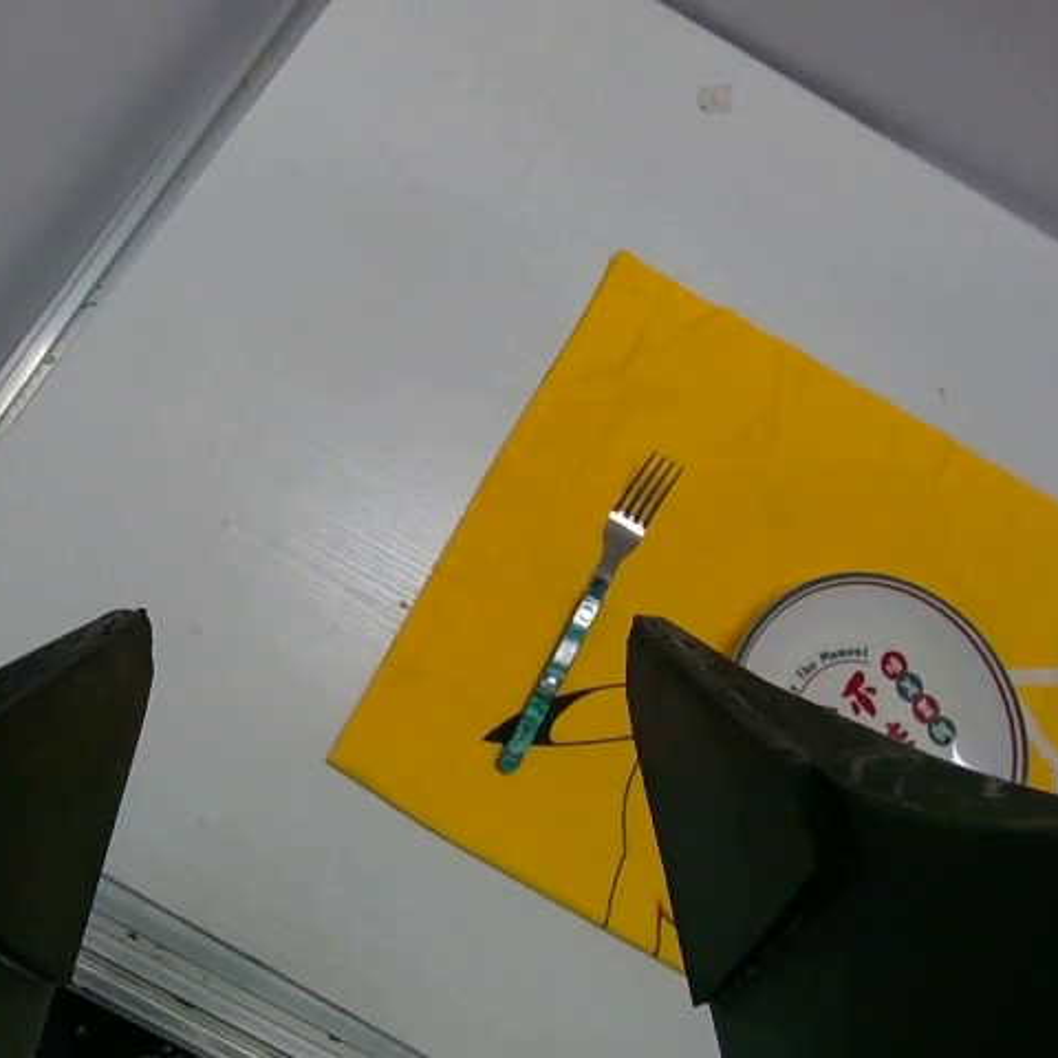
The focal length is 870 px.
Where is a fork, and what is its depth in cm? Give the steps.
Position in the image: (660, 474)
Opposite edges: (499, 758), (664, 459)
Span in the image = sqrt((664 - 499)**2 + (758 - 459)**2) = 342 px
Physical span ~ 21.4 cm
Distance from the camera = focal length * physical span / span in the image = 870 * 21.4 / 342 = 54.4 cm
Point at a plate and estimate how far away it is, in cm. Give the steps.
Position in the image: (880, 651)
Opposite edges: (776, 604), (1021, 714)
Span in the image = sqrt((1021 - 776)**2 + (714 - 604)**2) = 269 px
Physical span ~ 17.0 cm
Distance from the camera = focal length * physical span / span in the image = 870 * 17.0 / 269 = 55.0 cm
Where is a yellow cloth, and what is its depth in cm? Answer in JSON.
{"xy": [812, 479], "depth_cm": 56.2}
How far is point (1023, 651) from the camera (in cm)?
55.8
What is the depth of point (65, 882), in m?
0.115
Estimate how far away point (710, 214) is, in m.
0.599
